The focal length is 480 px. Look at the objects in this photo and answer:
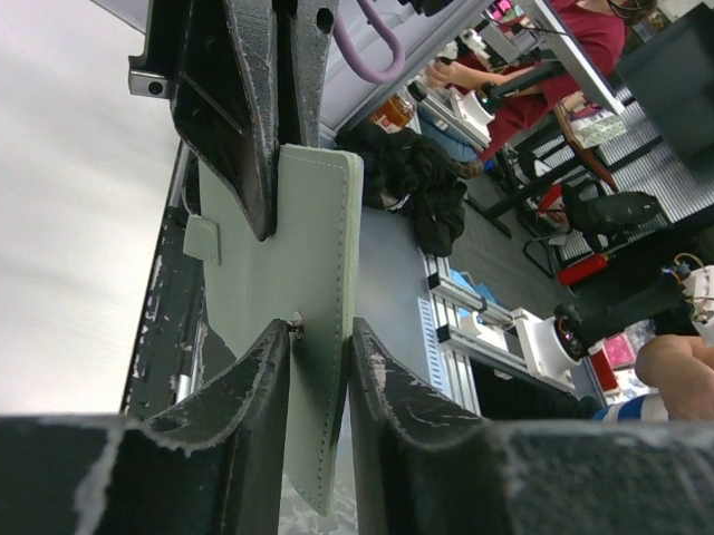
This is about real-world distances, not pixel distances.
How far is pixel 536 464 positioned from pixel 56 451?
0.033 m

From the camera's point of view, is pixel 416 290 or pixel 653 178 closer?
pixel 416 290

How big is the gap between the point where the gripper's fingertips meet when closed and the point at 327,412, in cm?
2.5

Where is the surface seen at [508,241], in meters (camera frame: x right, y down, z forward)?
(1.204, -0.209, 3.960)

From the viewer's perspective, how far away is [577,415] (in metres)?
1.070

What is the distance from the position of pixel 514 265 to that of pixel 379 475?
386.5 cm

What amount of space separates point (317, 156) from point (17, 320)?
0.396 m

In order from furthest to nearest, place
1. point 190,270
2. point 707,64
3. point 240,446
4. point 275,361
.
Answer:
point 707,64 → point 190,270 → point 275,361 → point 240,446

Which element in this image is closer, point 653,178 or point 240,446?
point 240,446

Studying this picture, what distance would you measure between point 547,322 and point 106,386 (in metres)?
0.868

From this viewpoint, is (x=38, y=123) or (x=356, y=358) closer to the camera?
(x=356, y=358)

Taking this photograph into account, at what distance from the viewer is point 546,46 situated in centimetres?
100.8

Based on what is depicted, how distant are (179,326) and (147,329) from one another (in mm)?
35

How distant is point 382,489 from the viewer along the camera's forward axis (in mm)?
67

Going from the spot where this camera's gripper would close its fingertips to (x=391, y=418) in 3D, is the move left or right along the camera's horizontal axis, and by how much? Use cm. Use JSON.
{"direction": "right", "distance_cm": 1.8}

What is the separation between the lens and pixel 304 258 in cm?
15.0

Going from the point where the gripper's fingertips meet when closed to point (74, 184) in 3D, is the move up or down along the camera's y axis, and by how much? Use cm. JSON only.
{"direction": "up", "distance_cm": 10.9}

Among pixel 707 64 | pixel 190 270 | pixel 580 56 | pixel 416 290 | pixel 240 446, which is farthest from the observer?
pixel 707 64

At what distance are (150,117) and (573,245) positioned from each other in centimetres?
445.2

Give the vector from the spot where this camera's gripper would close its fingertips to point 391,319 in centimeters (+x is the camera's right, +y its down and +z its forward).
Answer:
(6.6, 6.5, 63.8)

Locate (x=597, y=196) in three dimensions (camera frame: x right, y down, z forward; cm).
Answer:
(197.6, -58.4, 411.2)

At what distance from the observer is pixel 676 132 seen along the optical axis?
3.978 m

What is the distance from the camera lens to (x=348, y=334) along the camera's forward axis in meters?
0.132

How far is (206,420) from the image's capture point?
0.075m

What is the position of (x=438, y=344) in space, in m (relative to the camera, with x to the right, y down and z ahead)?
(0.140, 0.135, 0.848)

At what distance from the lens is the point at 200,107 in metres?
0.192

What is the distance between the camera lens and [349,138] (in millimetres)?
907
